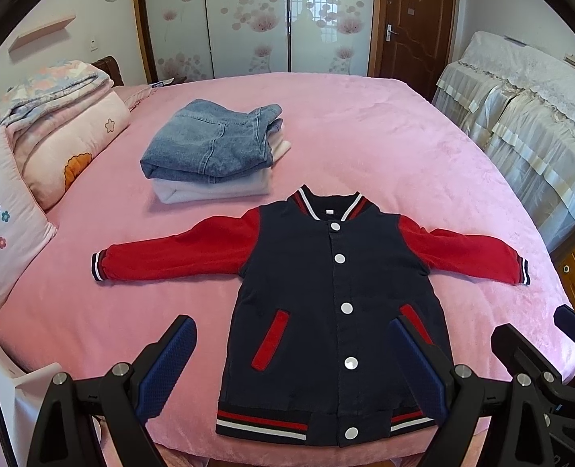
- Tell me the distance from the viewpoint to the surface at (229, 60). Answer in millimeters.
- About 1781 millimeters
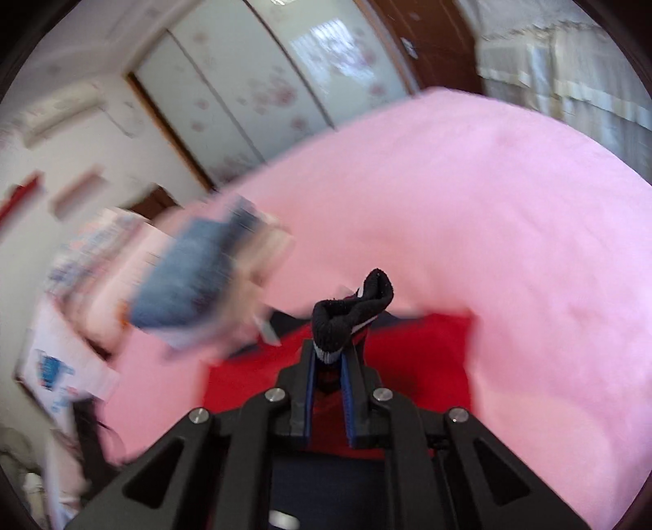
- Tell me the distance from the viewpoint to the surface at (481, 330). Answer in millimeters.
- About 183 millimeters
